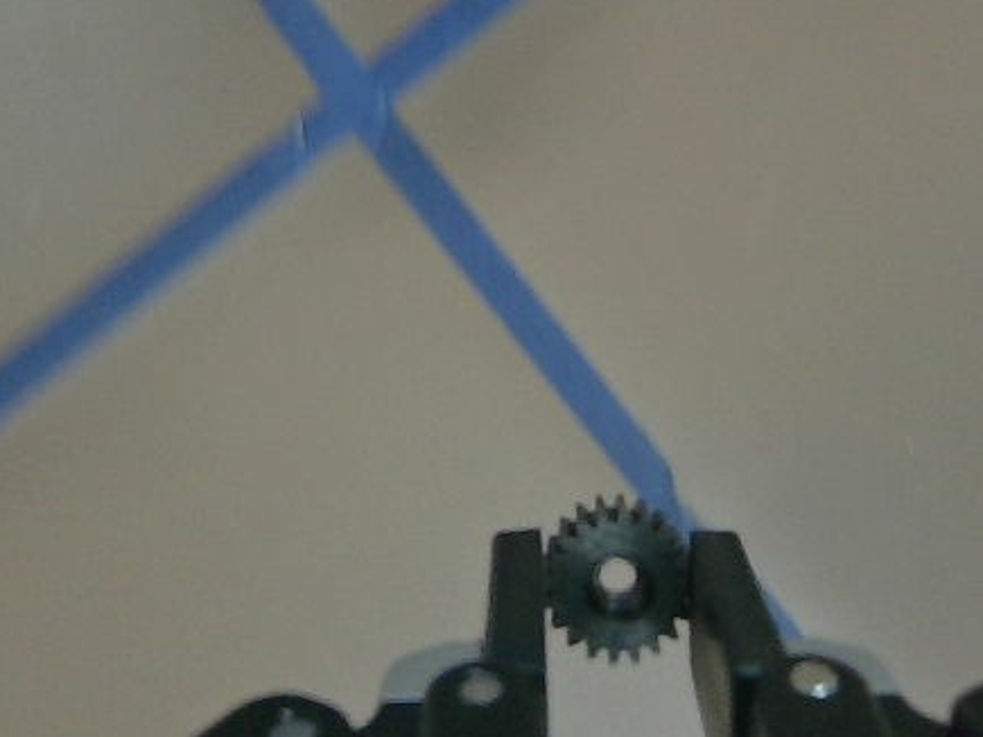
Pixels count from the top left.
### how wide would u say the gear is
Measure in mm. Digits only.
19

